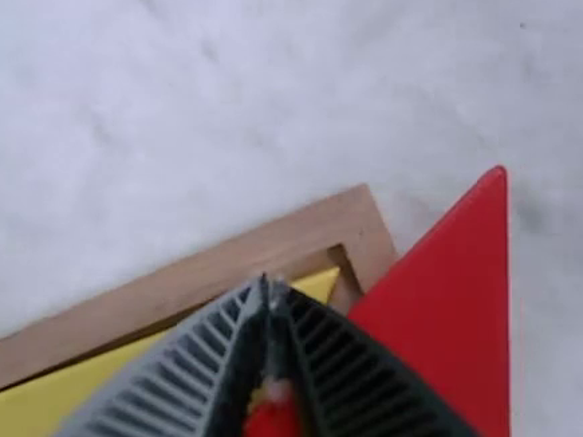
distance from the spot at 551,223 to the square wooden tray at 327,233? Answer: They're about 1.9 inches apart.
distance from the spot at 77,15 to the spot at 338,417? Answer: They're about 3.7 inches apart.
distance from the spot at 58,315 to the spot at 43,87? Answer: They're about 1.9 inches apart.
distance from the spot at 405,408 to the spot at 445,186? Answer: They're about 2.0 inches apart.
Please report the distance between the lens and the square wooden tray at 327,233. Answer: Close to 5.1 inches.
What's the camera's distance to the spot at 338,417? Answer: Depth: 3.7 inches.
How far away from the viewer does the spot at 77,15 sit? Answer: 5.0 inches.
